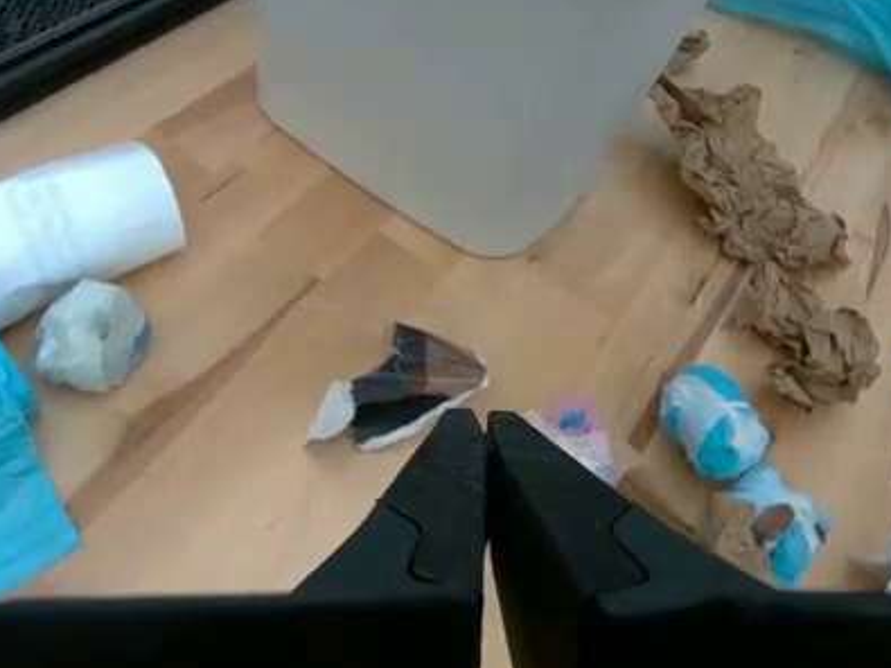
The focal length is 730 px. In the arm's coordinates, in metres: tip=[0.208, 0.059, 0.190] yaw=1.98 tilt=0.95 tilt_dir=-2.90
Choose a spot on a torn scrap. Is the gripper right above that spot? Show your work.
Torn scrap: at (404, 382)
Going straight down, the gripper lands at: (327, 657)
Offset right in the picture ≈ 0.023 m
Offset up in the picture ≈ 0.105 m
Picture right, in the arm's axes = (cos(yaw), sin(yaw)) = (cos(1.98), sin(1.98)) = (-0.398, 0.917)
Picture up, in the arm's axes = (-sin(yaw), cos(yaw)) = (-0.917, -0.398)
Move = offset right × picture right + offset up × picture up = 0.023 × (-0.398, 0.917) + 0.105 × (-0.917, -0.398) = (-0.105, -0.021) m
Target = tip + move = (0.208, 0.059) + (-0.105, -0.021) = (0.103, 0.038) m
Length of the move = √((-0.105)² + (-0.021)²) = 0.107 m
Lined up (within 0.02 m)? 0.107 ≥ 0.02, so no
